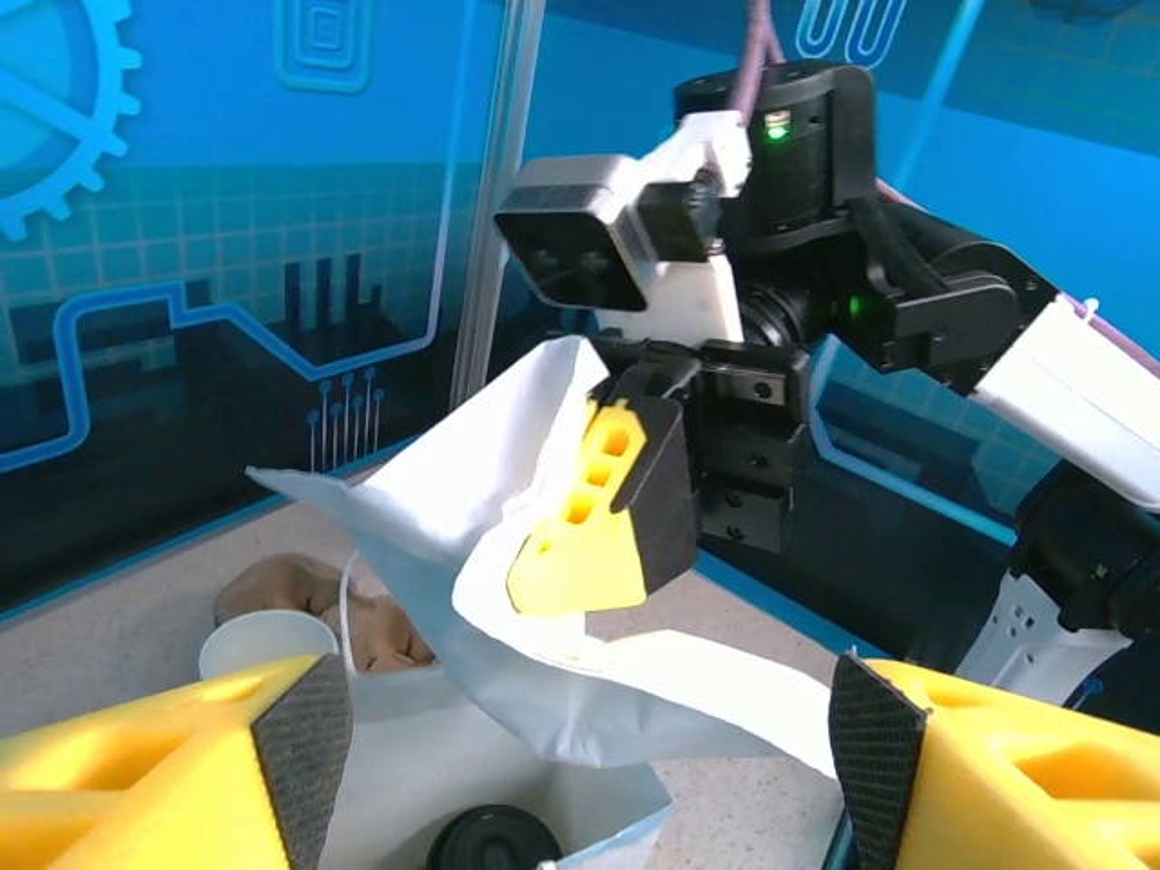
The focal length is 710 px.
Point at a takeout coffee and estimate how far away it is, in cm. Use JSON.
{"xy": [493, 845], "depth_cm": 44.8}
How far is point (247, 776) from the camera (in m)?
0.068
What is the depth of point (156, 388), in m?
0.717
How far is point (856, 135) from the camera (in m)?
0.255
